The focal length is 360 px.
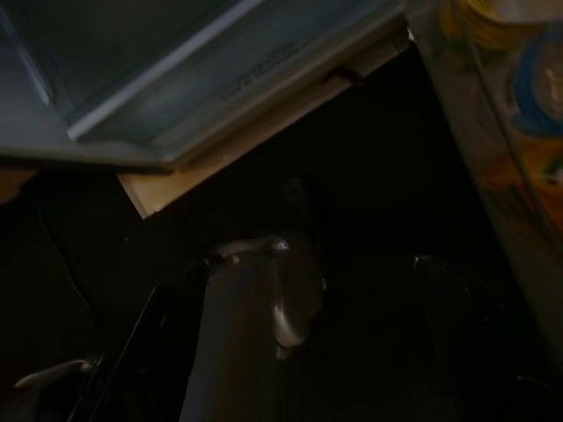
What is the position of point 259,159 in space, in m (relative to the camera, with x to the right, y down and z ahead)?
(-0.043, -0.090, 0.690)

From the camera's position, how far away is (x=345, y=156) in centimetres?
66.7

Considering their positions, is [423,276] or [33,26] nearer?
[423,276]

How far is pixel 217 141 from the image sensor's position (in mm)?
666

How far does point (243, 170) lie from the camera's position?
0.70m

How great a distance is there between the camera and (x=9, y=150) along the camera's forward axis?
0.34m

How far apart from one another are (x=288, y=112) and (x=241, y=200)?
0.19m

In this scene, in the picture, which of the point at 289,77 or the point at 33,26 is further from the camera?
the point at 289,77

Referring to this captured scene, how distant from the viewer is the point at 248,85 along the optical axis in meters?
0.55

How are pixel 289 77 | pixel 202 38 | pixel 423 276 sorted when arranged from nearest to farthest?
pixel 423 276
pixel 202 38
pixel 289 77

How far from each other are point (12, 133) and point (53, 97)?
0.269 feet

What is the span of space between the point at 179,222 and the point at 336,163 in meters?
0.33

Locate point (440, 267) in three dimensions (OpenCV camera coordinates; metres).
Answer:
(0.046, 0.018, 0.103)

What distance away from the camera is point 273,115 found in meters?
0.66

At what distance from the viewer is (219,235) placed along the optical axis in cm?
69.9

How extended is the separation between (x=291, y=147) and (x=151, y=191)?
30.1cm

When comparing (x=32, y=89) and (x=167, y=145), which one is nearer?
(x=32, y=89)

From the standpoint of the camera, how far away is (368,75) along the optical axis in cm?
64.9

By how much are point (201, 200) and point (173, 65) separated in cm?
36.4

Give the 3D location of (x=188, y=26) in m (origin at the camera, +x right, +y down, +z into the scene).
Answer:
(-0.096, -0.186, 0.366)

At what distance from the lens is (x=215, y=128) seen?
0.60 m

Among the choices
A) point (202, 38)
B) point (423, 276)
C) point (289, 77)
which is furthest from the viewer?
point (289, 77)

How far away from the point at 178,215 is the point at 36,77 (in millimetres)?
361
